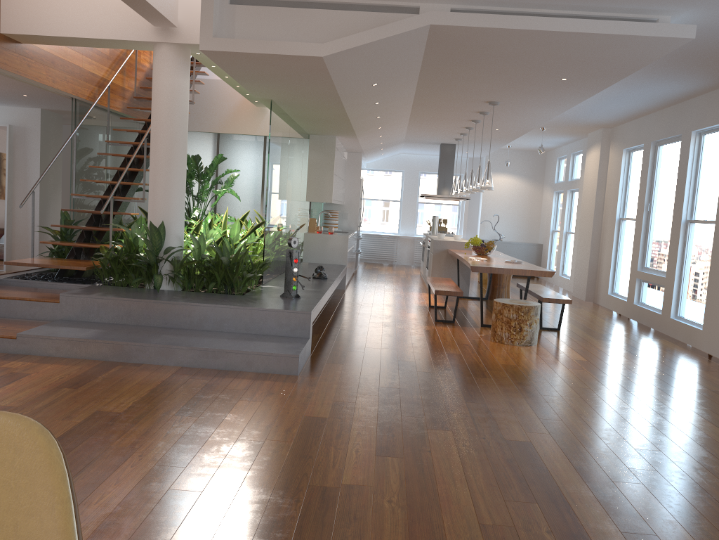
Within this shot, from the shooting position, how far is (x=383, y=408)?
389 cm

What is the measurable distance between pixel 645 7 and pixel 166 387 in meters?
4.08

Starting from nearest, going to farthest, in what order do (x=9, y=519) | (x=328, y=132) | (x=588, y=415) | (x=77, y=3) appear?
(x=9, y=519) → (x=588, y=415) → (x=77, y=3) → (x=328, y=132)

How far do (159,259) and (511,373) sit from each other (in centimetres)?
323

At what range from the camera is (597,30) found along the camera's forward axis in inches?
168

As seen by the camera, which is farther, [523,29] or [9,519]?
[523,29]

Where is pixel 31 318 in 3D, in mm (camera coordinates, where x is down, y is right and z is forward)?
(399, -2726, 5171)

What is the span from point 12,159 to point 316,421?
7.58 meters

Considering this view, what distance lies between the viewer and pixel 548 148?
505 inches

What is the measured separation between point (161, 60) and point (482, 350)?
3908 mm

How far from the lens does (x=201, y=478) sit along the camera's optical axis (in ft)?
9.01

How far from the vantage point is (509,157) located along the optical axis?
13555 mm

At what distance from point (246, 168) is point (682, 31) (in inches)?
275

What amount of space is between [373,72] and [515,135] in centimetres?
504

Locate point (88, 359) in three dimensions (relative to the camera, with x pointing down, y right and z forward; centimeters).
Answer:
(66, -198, 456)

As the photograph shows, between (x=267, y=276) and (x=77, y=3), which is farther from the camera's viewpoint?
(x=267, y=276)

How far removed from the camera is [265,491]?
2666mm

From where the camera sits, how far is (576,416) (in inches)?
156

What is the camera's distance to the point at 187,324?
5.12 metres

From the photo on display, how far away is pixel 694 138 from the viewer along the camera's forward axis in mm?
6996

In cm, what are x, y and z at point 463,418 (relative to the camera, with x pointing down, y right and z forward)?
(90, 63, 379)

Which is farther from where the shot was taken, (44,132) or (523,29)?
(44,132)

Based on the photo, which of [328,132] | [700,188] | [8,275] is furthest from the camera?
[328,132]
